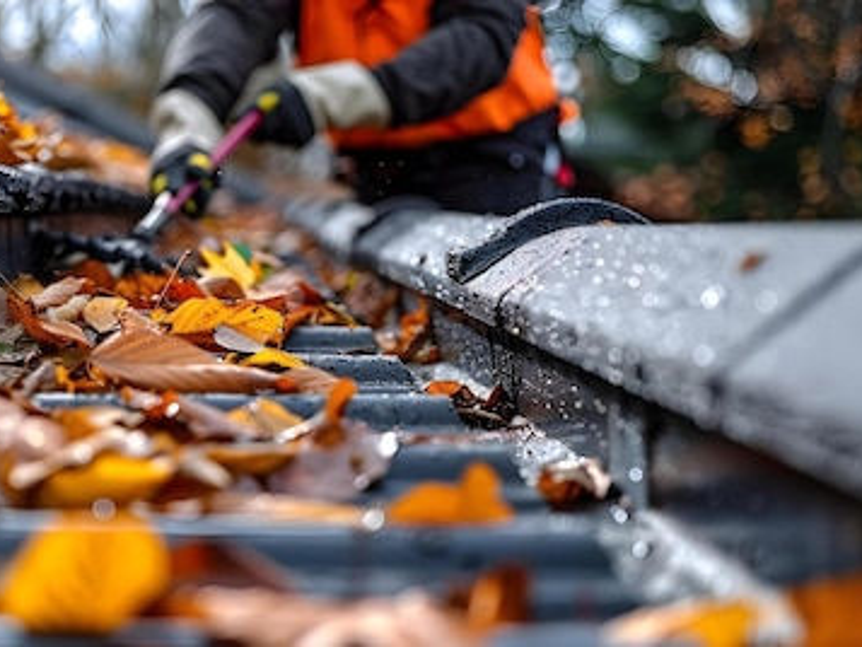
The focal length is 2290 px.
Seen from the camera, the work glove at (x=319, y=102) lies at a depth of 9 feet.
